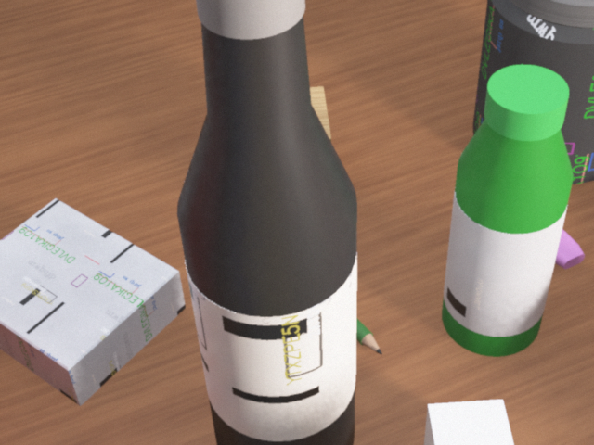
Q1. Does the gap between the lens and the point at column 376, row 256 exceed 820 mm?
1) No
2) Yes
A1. 1)

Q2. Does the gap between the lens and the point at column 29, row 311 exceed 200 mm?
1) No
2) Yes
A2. 2)

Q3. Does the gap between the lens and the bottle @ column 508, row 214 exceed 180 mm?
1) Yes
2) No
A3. 1)

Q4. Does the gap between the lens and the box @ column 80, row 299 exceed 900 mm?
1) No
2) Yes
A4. 1)

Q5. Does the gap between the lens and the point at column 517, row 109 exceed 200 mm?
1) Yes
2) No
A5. 1)

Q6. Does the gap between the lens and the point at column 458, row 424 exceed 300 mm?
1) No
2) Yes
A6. 2)

